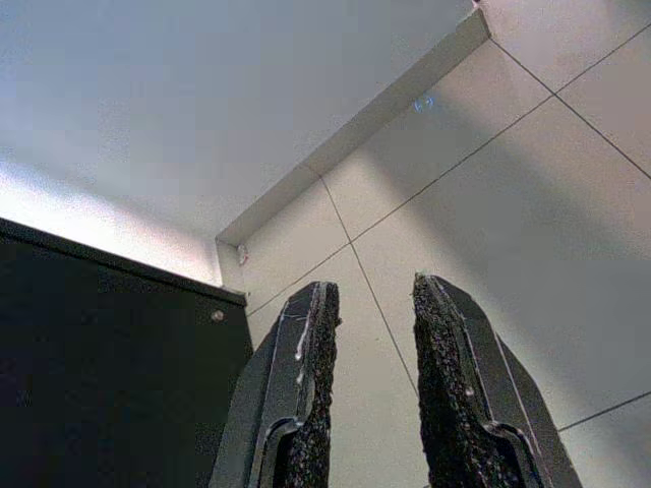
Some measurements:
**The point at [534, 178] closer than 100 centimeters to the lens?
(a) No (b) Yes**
b

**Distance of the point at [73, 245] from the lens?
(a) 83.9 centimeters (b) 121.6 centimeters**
a

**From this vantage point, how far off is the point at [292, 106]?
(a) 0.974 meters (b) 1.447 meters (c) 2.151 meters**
a

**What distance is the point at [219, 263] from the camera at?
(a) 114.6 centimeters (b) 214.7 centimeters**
a

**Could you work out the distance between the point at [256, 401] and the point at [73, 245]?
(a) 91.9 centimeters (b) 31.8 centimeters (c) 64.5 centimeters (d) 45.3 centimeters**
a

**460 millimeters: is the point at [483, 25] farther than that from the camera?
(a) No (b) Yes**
b

